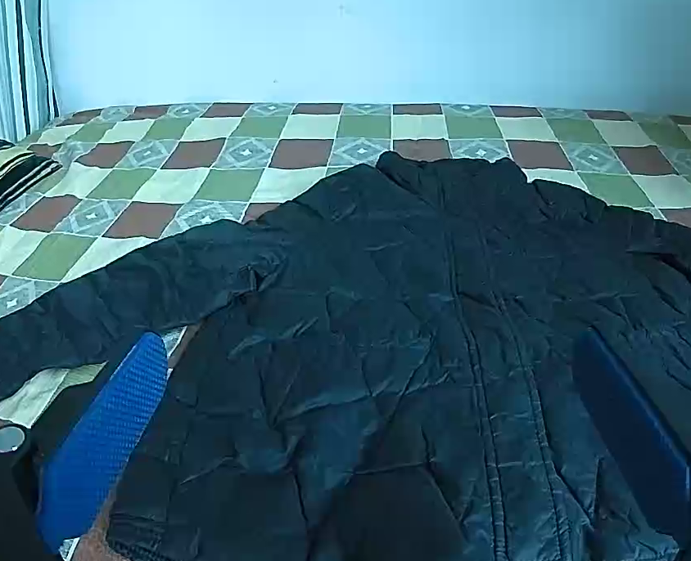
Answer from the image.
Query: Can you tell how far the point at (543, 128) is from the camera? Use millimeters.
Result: Roughly 859mm
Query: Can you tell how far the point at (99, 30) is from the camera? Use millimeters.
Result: Roughly 1010mm
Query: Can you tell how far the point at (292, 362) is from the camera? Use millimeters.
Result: Roughly 428mm
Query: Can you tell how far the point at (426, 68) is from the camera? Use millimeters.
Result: Roughly 963mm
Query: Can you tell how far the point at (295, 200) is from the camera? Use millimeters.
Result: Roughly 669mm
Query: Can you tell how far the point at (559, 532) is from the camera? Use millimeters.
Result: Roughly 286mm
